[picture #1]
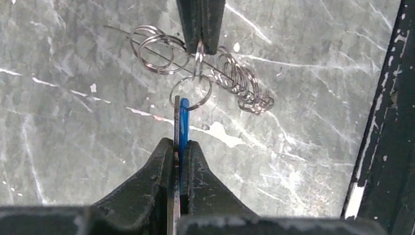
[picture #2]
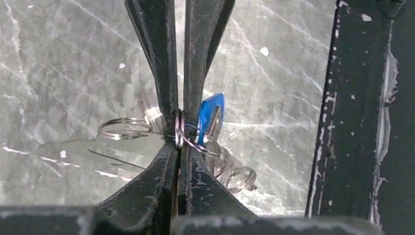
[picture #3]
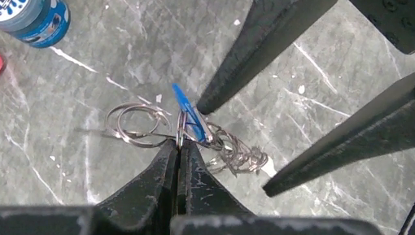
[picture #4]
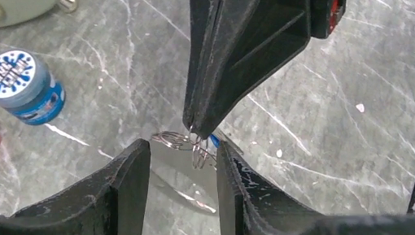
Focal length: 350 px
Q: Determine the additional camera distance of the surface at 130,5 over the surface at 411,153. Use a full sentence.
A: Seen from the camera, the surface at 130,5 lies further off than the surface at 411,153 by about 10.3 cm.
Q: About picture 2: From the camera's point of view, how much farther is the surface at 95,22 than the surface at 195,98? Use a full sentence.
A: The surface at 95,22 is more remote from the camera than the surface at 195,98 by 25.2 cm.
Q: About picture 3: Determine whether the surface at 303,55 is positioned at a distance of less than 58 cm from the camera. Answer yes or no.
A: Yes
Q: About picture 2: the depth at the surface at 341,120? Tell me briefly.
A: The surface at 341,120 sits 38.3 cm from the camera.
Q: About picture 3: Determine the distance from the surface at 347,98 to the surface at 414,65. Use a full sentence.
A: In the real scene, the surface at 347,98 and the surface at 414,65 are separated by 6.8 cm, point to point.
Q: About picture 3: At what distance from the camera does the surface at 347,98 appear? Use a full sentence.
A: The camera is separated from the surface at 347,98 by 33.6 cm.
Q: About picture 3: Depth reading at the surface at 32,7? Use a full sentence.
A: Along the camera's viewing axis, the surface at 32,7 is 32.0 cm out.
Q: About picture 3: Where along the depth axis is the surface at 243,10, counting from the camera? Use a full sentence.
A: In camera coordinates, the surface at 243,10 has a depth of 36.0 cm.
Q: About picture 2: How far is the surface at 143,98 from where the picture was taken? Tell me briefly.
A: The surface at 143,98 sits 37.5 cm from the camera.
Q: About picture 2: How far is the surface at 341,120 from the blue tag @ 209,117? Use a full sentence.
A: As the crow flies, the surface at 341,120 to the blue tag @ 209,117 is 27.0 cm.
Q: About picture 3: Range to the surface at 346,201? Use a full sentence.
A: The camera is separated from the surface at 346,201 by 32.4 cm.
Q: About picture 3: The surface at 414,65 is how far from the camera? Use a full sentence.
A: In camera coordinates, the surface at 414,65 has a depth of 33.3 cm.
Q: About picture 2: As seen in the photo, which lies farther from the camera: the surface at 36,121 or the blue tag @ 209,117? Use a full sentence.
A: Of the surface at 36,121 and the blue tag @ 209,117, the more remote from the camera is the surface at 36,121.
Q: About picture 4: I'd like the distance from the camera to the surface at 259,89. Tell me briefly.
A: The surface at 259,89 is at a depth of 41.1 cm.
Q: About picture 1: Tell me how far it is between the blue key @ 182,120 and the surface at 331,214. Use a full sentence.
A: The segment joining the blue key @ 182,120 and the surface at 331,214 has a length of 23.8 cm.
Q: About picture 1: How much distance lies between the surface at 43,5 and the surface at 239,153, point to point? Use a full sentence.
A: The surface at 43,5 and the surface at 239,153 sit about 23.9 cm from each other.
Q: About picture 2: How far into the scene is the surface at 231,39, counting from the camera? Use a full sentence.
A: Relative to the camera, the surface at 231,39 sits at a depth of 39.8 cm.
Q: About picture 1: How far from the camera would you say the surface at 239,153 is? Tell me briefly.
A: The surface at 239,153 is at a depth of 32.7 cm.
